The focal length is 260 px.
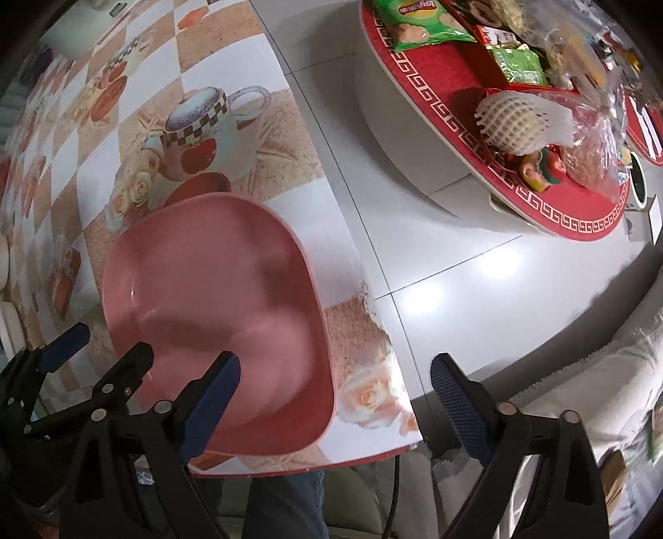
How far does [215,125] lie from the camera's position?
0.111 meters

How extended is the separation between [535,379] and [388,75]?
101.1cm

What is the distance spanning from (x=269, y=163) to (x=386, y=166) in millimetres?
591

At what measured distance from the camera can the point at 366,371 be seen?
0.409 ft

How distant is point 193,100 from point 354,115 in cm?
62.0

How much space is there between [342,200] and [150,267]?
1.930 feet

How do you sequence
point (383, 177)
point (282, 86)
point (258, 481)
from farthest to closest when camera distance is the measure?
1. point (383, 177)
2. point (258, 481)
3. point (282, 86)

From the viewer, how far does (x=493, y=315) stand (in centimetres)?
65.1

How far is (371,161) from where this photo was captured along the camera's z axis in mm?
620

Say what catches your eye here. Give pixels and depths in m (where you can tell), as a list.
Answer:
- low red-topped table (459, 103): 0.246 m
- white tiled floor (477, 290): 0.644 m
- white sofa cover (601, 394)

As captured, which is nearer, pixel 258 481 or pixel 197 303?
pixel 197 303

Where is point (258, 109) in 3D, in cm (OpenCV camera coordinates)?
(-3.7, -9.0, 10.8)

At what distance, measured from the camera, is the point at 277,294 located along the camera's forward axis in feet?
0.404

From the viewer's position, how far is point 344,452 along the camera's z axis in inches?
5.30

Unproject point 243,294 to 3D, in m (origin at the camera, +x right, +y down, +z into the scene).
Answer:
(-0.043, 0.007, 0.124)

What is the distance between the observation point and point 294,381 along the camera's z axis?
128 millimetres

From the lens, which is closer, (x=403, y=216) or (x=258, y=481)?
(x=258, y=481)

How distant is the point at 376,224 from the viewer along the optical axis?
0.651 meters
